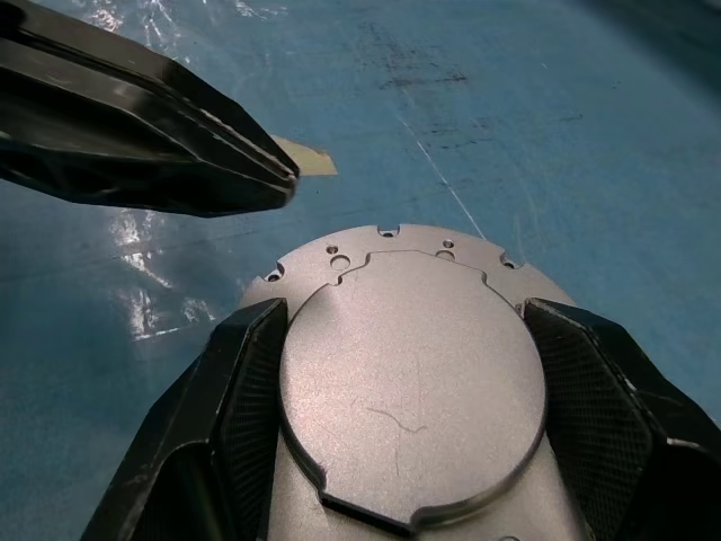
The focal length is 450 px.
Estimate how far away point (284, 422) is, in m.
0.08
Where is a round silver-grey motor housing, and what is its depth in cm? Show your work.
Location: (414, 388)
Opposite edges: (280, 394), (544, 379)
Apparent size = √((544 − 280)² + (394 − 379)²) = 264 px
Physical size ≈ 5.0 cm
Distance from the camera = focal length × physical size / apparent size = 450 × 5.0 / 264 = 8.5 cm
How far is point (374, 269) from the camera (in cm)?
10.4
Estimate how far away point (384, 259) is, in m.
0.11
